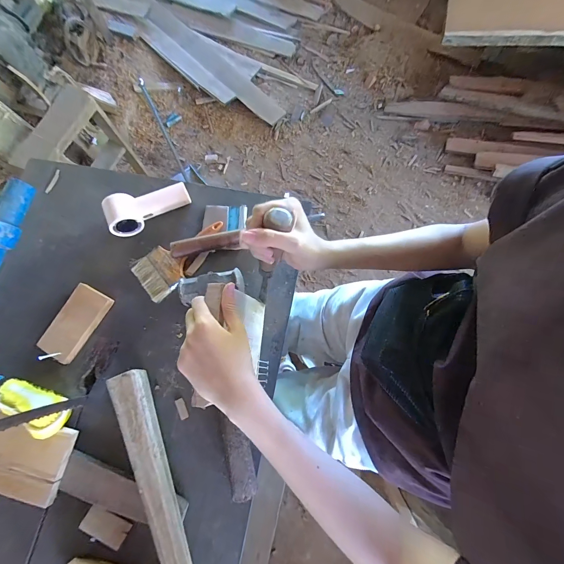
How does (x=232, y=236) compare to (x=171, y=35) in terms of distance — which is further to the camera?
(x=171, y=35)

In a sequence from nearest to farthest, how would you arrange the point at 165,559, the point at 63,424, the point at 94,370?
the point at 165,559 → the point at 63,424 → the point at 94,370

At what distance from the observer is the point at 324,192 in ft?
4.733

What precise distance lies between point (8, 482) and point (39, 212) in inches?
19.26

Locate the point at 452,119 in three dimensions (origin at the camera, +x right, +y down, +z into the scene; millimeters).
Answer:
(910, -867, 1483)

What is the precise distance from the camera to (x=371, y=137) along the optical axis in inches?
59.44

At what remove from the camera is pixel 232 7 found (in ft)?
5.869

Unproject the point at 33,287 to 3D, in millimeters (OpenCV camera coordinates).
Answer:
(-492, 10, 550)

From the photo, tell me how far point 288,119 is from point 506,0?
100.5cm

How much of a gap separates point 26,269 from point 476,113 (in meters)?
1.953

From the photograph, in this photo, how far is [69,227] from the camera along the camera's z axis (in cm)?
57.1

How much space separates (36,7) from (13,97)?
2.167 ft

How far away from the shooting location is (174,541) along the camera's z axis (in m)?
0.389

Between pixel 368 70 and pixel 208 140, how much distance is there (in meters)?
1.004

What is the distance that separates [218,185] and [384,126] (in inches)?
37.93

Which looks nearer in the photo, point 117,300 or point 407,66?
point 117,300

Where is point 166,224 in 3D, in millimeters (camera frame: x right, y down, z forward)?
(-236, -117, 567)

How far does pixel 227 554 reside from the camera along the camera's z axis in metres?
0.428

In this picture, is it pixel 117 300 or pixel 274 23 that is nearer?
pixel 117 300

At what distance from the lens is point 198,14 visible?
1.769m

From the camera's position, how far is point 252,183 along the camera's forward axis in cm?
149.6

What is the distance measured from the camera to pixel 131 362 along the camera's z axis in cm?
50.1

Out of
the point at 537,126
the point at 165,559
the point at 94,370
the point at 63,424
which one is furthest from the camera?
the point at 537,126
